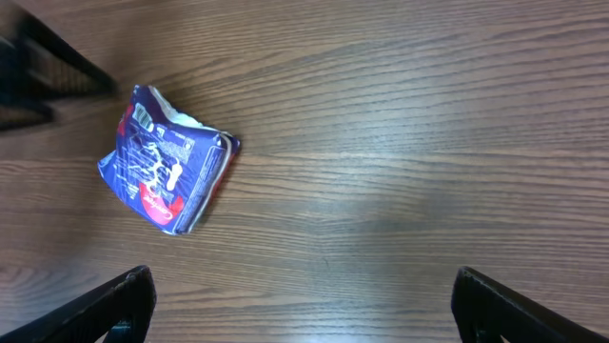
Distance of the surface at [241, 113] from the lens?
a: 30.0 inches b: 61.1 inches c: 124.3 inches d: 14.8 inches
d

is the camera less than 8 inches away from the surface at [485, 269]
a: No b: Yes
a

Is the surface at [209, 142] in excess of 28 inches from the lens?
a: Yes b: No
b

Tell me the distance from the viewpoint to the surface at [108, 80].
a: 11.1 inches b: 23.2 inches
a

